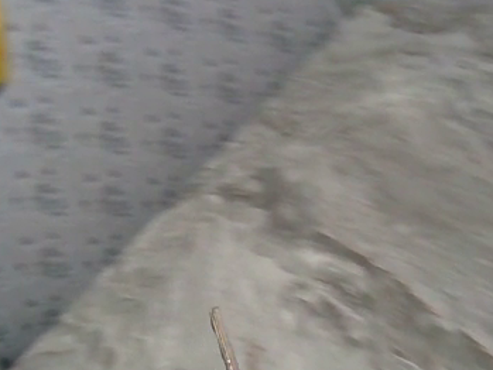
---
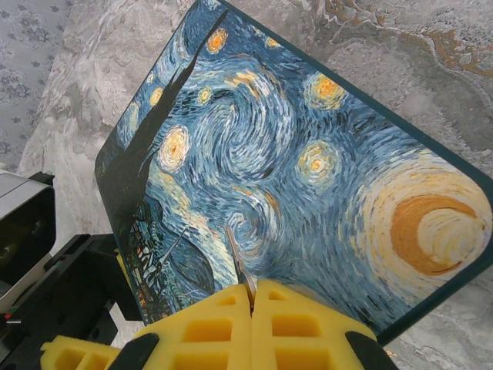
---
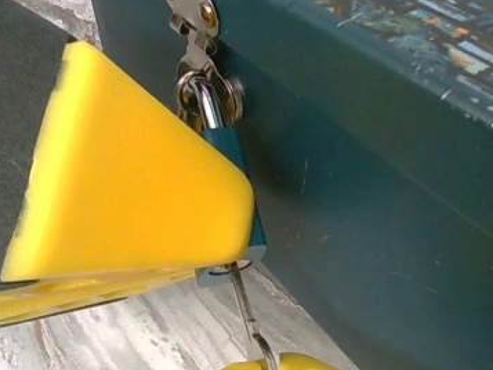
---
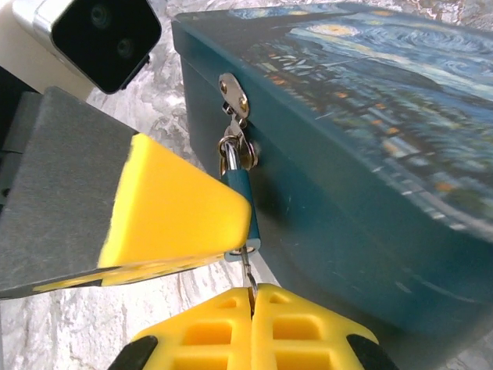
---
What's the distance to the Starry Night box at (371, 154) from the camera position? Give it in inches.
2.6 inches
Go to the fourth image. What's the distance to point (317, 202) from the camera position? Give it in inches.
3.4 inches
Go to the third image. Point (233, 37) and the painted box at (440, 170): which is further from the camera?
Point (233, 37)
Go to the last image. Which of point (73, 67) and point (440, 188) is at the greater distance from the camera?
Point (73, 67)
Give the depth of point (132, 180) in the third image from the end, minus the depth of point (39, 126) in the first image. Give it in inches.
-21.2 inches
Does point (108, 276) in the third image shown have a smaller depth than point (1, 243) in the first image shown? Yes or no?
Yes
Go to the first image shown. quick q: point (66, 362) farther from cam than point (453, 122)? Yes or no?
Yes
